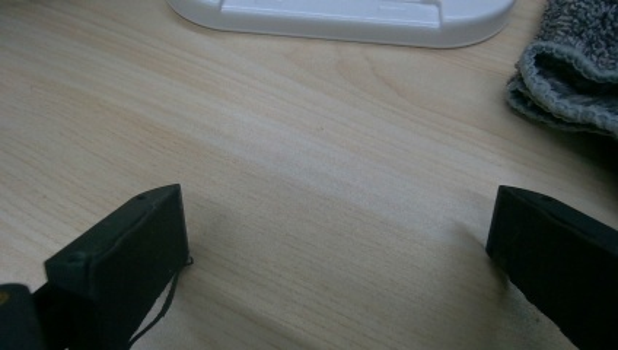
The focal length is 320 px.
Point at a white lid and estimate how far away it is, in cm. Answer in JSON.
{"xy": [432, 24], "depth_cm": 13.0}
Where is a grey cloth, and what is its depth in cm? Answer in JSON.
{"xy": [563, 85], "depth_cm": 10.2}
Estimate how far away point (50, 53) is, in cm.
13.8
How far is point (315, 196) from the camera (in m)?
0.11
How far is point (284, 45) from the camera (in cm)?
13.8
